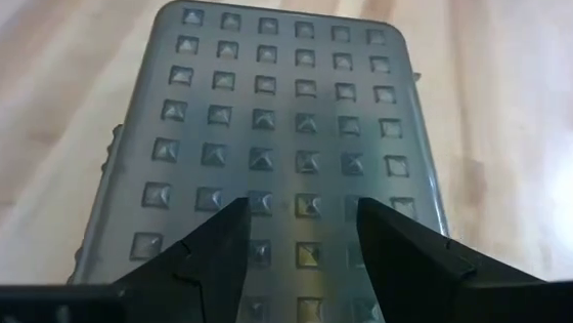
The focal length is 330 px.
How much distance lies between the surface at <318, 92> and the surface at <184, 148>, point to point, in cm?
Roughly 6.2 cm.

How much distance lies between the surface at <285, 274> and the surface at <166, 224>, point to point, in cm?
Roughly 4.3 cm.

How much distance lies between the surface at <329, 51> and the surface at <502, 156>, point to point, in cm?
Roughly 13.4 cm.

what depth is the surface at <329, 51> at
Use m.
Estimated at 0.158 m.

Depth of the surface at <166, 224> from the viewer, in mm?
That's 112 mm.

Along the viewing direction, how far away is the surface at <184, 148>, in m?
That's 0.125 m.

